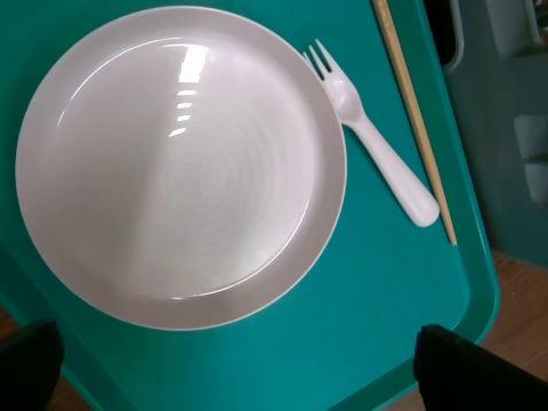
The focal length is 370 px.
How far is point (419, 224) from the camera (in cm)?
27.1
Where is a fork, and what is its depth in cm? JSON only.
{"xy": [414, 198], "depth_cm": 26.1}
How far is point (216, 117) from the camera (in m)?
0.22
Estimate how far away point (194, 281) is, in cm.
24.4
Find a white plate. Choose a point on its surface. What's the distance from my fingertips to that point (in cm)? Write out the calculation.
Where the fingertips would meet: pixel (235, 338), depth ~ 9.5 cm
White plate: pixel (182, 159), depth ~ 22.3 cm
Forward = object depth - fingertip depth = 22.3 - 9.5 = 12.8 cm
Right of the fingertips ~ -3.4 cm
Down from the fingertips ~ -6.2 cm
Straight-line distance = sqrt(forward**2 + right**2 + down**2) = sqrt(12.8**2 + (-3.4)**2 + (-6.2)**2) = 14.6 cm
